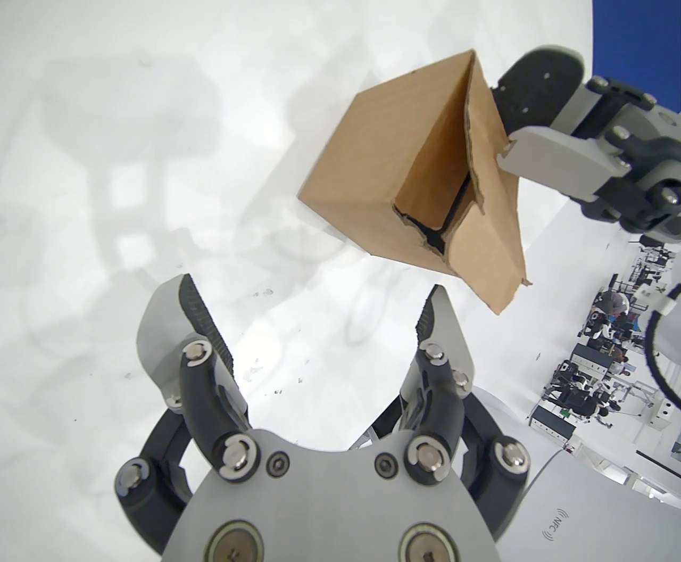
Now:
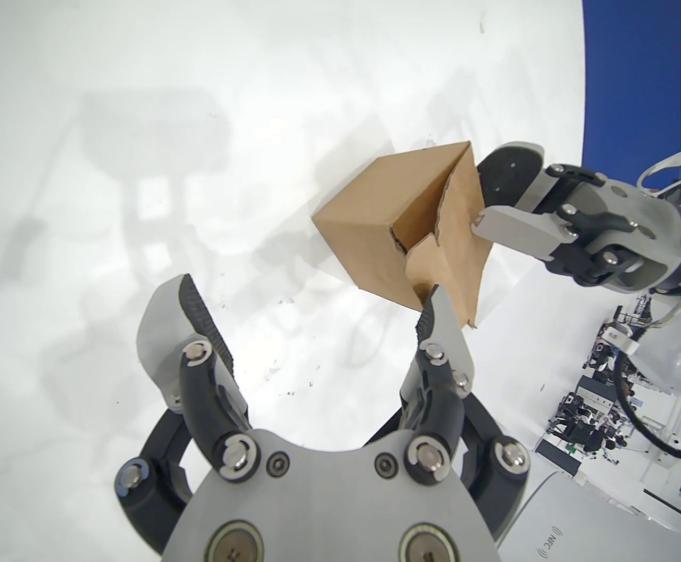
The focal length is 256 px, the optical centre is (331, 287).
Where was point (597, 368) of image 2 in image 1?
[591, 336]
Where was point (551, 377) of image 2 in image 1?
[547, 346]
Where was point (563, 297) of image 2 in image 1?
[560, 267]
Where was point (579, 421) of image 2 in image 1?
[574, 388]
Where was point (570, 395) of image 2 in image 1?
[565, 362]
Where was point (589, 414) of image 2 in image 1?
[584, 380]
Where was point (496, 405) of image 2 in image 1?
[493, 375]
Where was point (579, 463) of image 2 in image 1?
[573, 427]
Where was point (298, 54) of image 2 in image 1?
out of view
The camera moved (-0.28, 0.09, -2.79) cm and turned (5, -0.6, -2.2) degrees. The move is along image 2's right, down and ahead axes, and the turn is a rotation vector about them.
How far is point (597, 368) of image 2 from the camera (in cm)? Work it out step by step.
In image 1: (591, 336)
Lens distortion: too large to triangulate
Depth by eye ≈ 479.0 cm
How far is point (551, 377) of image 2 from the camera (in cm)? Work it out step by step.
In image 1: (547, 346)
Lens distortion: too large to triangulate
Depth by eye ≈ 388.7 cm
